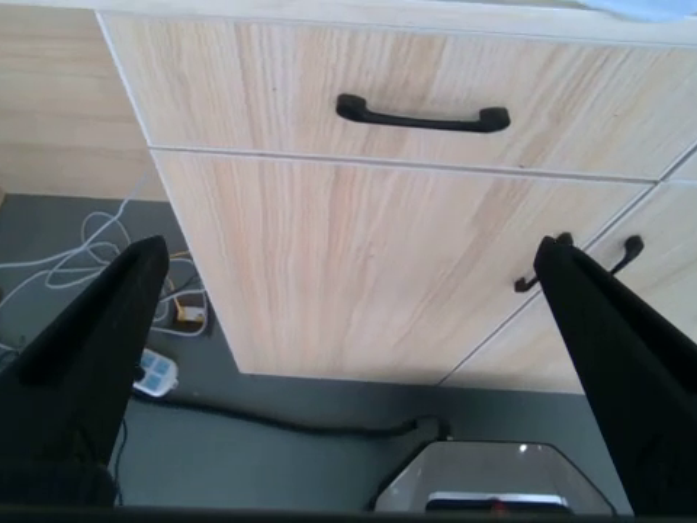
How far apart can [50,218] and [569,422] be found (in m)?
1.293

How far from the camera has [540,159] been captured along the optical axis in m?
0.415

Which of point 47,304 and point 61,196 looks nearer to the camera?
point 47,304

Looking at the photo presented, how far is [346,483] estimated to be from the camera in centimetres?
97.8

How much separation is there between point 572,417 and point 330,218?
2.853 ft

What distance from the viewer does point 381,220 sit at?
0.496 meters

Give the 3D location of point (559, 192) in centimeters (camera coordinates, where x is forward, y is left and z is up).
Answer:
(45.6, -19.2, 6.3)

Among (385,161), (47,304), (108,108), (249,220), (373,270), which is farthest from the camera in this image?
(47,304)

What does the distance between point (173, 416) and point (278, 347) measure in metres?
0.335

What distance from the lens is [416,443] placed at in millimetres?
1027

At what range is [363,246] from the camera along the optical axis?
1.776ft

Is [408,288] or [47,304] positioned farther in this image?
[47,304]

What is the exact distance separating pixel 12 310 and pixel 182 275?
38.0 cm

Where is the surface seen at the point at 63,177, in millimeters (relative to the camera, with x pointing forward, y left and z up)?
(1118, 679, 199)

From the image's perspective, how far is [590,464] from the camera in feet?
3.441

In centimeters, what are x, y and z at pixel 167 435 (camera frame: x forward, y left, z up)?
(97.9, 37.5, -36.0)

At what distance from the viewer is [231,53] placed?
320mm

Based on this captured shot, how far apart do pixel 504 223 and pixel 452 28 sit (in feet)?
0.776

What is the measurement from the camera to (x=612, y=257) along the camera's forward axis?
556 millimetres

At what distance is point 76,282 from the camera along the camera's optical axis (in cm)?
108.9

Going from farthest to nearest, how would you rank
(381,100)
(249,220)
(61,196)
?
(61,196), (249,220), (381,100)

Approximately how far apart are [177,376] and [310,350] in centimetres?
35.8

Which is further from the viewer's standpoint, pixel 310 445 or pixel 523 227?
pixel 310 445
